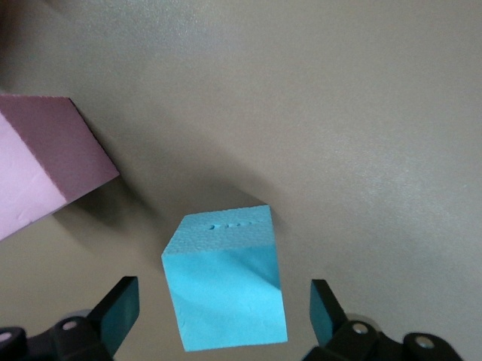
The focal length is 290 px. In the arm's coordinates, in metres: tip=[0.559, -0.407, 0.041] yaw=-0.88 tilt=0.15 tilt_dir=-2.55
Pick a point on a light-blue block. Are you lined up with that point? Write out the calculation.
Light-blue block: pixel (226, 290)
Going straight down, the gripper lands at: (225, 293)
Gap right in the image ≈ 0.002 m
Gap up in the image ≈ 0.009 m
Image right, in the arm's axes = (cos(yaw), sin(yaw)) = (cos(-0.88), sin(-0.88)) = (0.637, -0.771)
Image up, in the arm's axes = (-sin(yaw), cos(yaw)) = (0.771, 0.637)
Move = gap right × image right + gap up × image up = 0.002 × (0.637, -0.771) + 0.009 × (0.771, 0.637) = (0.008, 0.004) m
Target = tip + move = (0.559, -0.407) + (0.008, 0.004) = (0.567, -0.403) m
Distance to move = √(0.008² + 0.004²) = 0.009 m
Lined up (within 0.02 m)? 0.009 < 0.02, so yes
